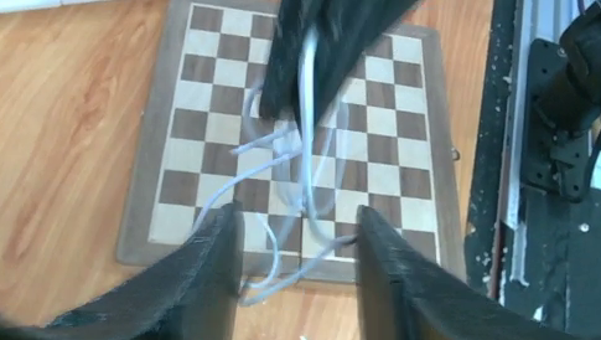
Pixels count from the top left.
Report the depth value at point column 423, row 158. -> approx. 502 millimetres
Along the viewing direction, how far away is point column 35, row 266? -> approx. 420 millimetres
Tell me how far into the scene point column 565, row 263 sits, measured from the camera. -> approx. 502 millimetres
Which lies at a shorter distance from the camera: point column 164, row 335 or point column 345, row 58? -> point column 164, row 335
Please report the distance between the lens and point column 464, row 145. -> approx. 549 millimetres
